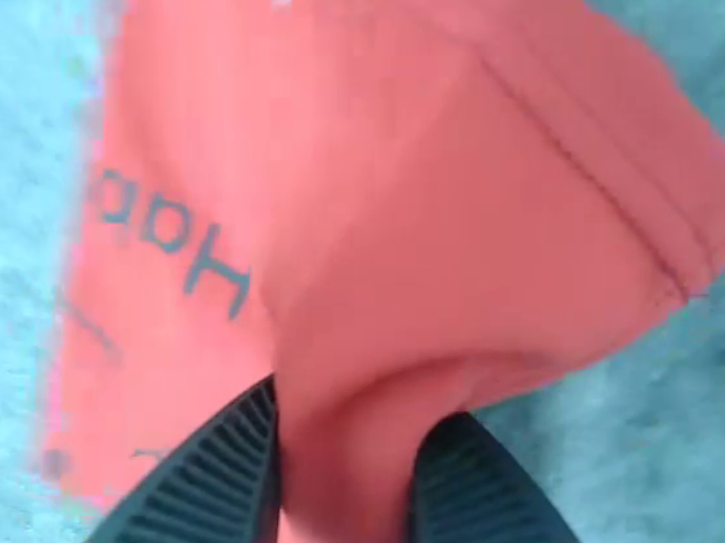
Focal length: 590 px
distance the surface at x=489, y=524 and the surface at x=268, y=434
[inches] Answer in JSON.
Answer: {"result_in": 1.7}
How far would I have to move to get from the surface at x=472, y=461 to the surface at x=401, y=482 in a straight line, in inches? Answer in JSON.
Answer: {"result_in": 0.6}
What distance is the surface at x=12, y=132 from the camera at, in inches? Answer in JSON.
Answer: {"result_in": 6.9}
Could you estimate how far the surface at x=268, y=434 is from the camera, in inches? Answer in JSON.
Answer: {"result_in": 4.2}
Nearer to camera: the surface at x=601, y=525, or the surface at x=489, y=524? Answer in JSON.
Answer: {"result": "surface at x=489, y=524"}
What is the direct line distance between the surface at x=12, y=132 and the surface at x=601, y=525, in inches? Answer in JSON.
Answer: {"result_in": 7.9}
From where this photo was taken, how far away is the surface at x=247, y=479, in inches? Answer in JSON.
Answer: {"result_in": 3.8}
